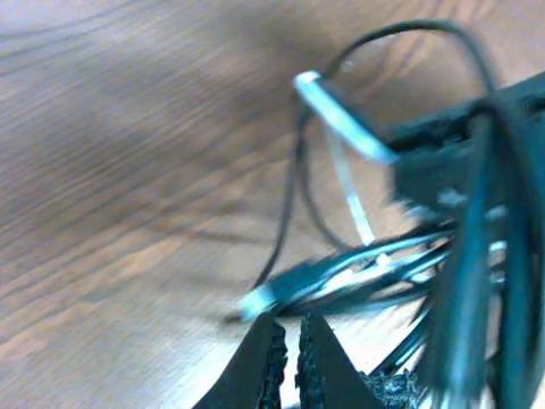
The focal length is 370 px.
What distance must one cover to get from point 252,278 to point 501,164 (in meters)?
0.235

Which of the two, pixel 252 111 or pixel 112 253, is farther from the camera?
pixel 252 111

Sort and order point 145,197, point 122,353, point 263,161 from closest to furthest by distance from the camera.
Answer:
point 122,353 < point 145,197 < point 263,161

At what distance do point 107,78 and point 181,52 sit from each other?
6.9 centimetres

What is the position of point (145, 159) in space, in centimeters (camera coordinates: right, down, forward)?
(-10.4, -3.7, 31.0)

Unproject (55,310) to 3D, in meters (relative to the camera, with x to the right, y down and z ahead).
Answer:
(-0.154, 0.075, 0.268)

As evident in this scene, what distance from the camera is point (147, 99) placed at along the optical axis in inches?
12.80

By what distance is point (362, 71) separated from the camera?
377 mm

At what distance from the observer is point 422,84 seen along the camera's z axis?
38.8 cm

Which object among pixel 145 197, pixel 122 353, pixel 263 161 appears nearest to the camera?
pixel 122 353

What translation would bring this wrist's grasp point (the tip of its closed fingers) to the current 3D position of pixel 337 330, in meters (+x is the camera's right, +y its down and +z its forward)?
(0.049, 0.069, 0.205)

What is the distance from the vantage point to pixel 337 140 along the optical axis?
34.9cm

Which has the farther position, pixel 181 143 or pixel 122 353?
pixel 181 143

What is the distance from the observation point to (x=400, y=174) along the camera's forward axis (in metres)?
0.106

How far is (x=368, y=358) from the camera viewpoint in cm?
29.9

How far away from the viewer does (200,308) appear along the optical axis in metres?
0.286

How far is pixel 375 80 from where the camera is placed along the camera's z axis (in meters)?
0.377

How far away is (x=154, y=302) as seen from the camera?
0.923 ft

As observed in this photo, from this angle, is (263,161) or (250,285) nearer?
(250,285)

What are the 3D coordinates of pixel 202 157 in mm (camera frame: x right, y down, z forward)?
(-59, -40, 320)

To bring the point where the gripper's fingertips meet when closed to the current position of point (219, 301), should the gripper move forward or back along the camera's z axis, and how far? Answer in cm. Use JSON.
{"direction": "forward", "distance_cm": 19.5}

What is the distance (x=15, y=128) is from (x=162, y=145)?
0.365 feet

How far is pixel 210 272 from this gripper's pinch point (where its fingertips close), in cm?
20.8

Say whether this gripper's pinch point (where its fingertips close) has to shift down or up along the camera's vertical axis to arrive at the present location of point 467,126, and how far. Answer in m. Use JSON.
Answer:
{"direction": "up", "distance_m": 0.055}

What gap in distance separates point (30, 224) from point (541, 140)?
31.4 centimetres

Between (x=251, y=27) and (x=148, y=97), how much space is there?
12.6 centimetres

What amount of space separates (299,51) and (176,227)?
0.212 m
